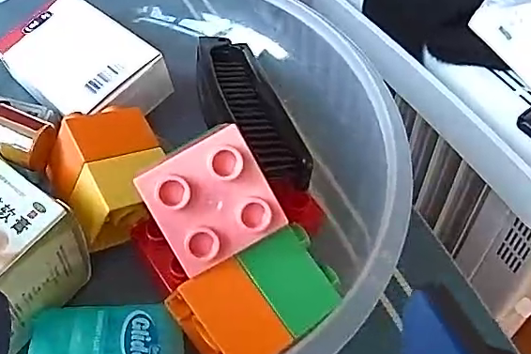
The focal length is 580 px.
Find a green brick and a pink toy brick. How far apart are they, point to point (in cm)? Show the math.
Green brick: pixel (280, 266), depth ≈ 16.1 cm
Pink toy brick: pixel (207, 194), depth ≈ 15.4 cm
Offset across the image ≈ 3.0 cm
Depth offset = 16.1 − 15.4 = 0.7 cm
Distance = √(offset across the image² + depth offset²) = √(3.0² + 0.7²) = 3.1 cm
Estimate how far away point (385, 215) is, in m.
0.189
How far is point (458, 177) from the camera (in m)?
0.497
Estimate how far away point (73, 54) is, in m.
0.243
